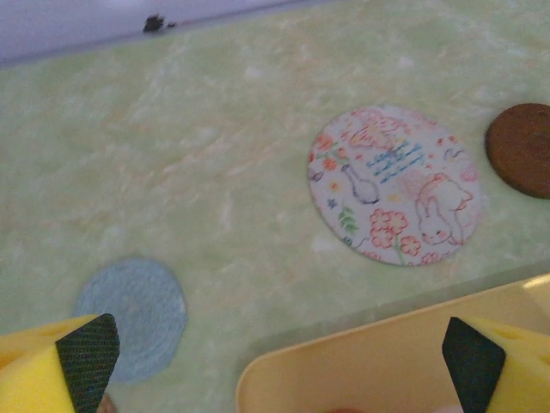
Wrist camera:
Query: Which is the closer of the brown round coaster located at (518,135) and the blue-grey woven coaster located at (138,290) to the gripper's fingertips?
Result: The blue-grey woven coaster.
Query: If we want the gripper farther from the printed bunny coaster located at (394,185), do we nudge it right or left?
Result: Left.
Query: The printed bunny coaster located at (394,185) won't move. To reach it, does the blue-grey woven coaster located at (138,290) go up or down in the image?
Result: Up.
